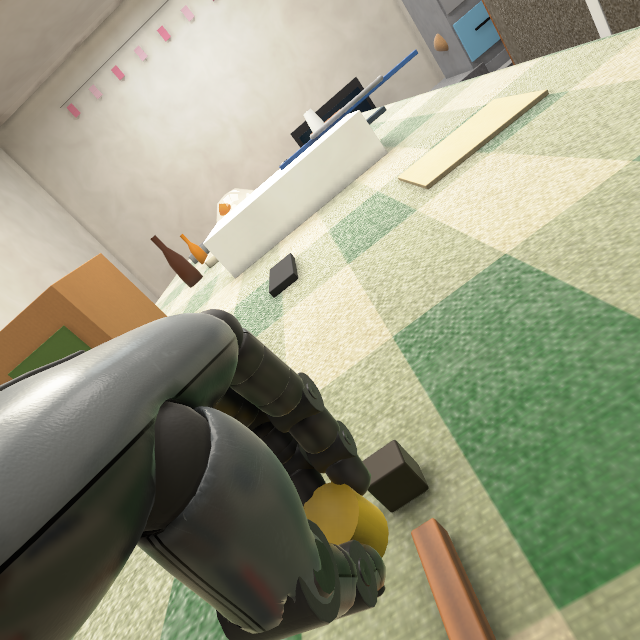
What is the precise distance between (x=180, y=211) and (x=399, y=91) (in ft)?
9.913

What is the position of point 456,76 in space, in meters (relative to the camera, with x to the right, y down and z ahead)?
(1.148, -2.048, 3.640)

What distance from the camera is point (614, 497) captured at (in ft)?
0.747

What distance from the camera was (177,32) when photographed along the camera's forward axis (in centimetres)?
469.8

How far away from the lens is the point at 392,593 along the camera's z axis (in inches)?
10.55

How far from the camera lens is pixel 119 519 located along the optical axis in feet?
0.210

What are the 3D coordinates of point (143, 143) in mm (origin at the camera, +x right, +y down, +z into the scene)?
(-2070, -2070, 5077)

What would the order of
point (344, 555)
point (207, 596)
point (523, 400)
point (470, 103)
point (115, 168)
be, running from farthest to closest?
point (115, 168) → point (470, 103) → point (523, 400) → point (344, 555) → point (207, 596)

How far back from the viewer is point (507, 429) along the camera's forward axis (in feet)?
0.991

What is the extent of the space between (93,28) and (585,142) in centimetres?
564.3

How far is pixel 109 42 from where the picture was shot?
4671 mm

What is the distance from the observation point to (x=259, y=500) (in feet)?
0.284

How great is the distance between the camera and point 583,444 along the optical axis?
0.259 meters

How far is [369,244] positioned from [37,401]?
752 millimetres

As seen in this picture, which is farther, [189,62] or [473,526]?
[189,62]

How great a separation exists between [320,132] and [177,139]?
4.319m

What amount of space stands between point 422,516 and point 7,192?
18.239 feet

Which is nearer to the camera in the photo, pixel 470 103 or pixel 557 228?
pixel 557 228

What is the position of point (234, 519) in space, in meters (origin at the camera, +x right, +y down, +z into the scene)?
(-0.016, 0.038, 0.083)

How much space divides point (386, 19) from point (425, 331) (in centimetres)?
556.8

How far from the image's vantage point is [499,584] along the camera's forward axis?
0.233 meters

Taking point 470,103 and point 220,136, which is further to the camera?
point 220,136

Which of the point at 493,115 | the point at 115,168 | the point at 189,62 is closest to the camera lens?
the point at 493,115
